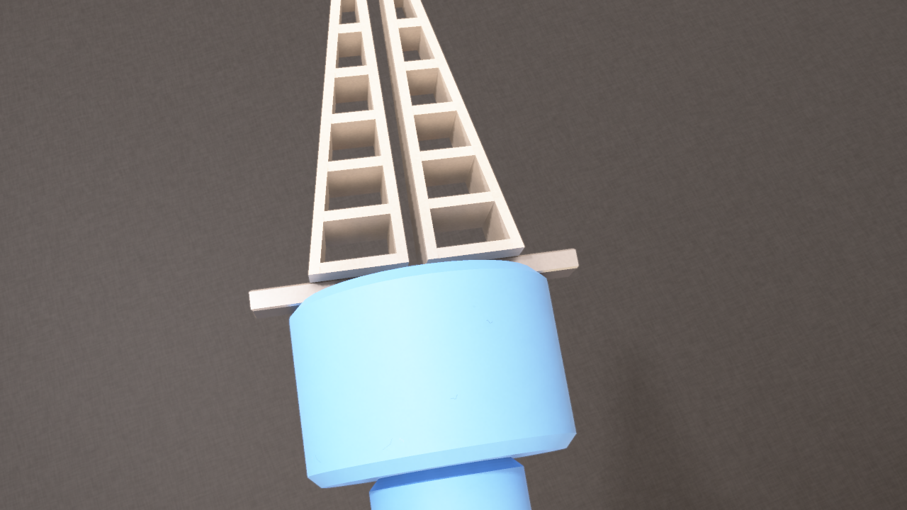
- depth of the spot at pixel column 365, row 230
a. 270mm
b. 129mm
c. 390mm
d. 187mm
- a
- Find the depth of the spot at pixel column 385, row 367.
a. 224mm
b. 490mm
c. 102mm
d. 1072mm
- a
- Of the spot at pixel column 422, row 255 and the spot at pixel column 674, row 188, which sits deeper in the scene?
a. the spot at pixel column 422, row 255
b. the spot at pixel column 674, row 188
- b
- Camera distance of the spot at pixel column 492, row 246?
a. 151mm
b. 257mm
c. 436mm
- b
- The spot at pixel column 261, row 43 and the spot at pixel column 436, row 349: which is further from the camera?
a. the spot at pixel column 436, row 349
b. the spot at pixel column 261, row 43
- b
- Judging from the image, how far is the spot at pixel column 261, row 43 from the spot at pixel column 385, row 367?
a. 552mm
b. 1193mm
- b
